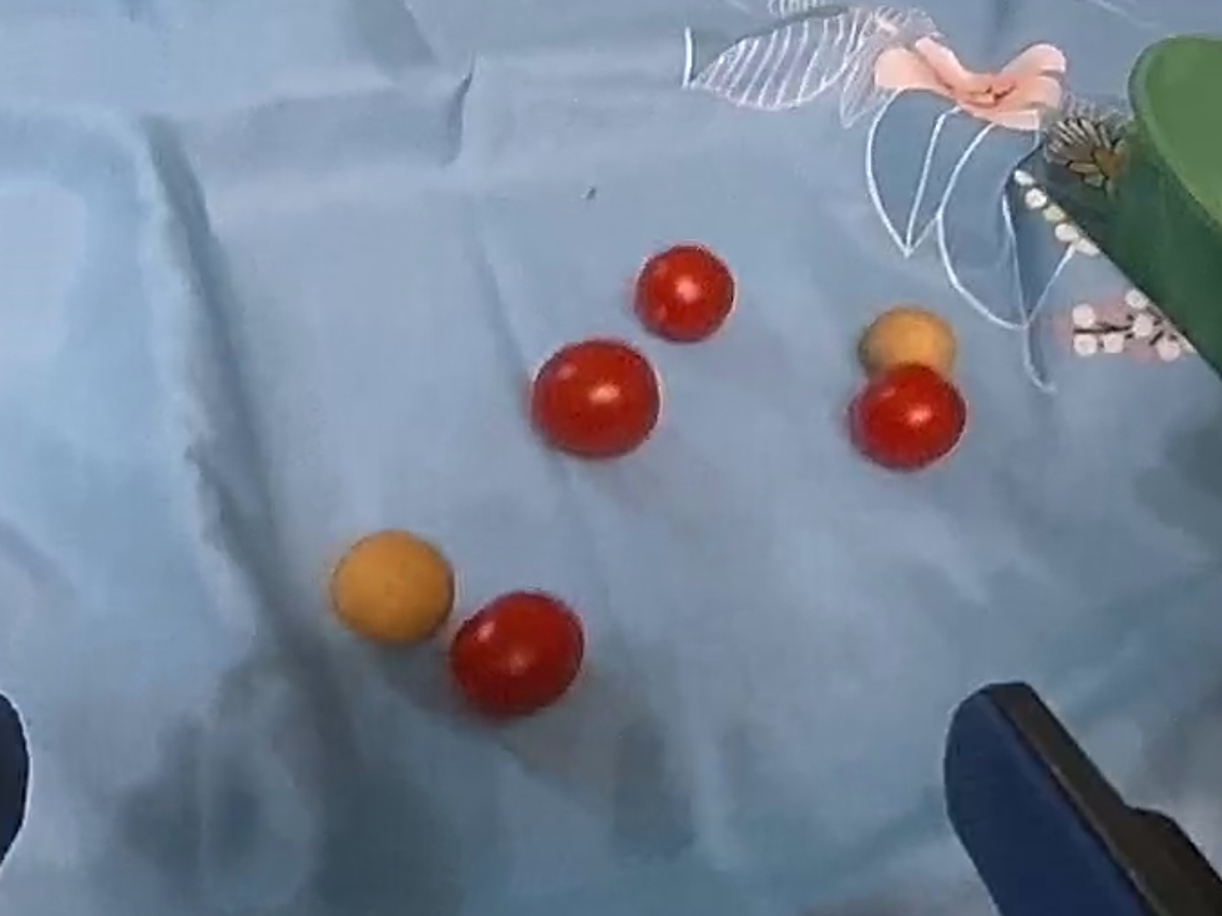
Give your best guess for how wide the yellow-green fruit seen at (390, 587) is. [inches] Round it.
1 in
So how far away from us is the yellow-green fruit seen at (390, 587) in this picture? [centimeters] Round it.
23 cm
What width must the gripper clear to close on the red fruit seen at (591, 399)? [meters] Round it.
0.03 m
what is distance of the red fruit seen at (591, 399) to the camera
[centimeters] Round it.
27 cm
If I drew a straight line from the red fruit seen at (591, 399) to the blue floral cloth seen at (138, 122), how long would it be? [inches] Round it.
6 in
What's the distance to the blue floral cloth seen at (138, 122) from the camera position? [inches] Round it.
12 in
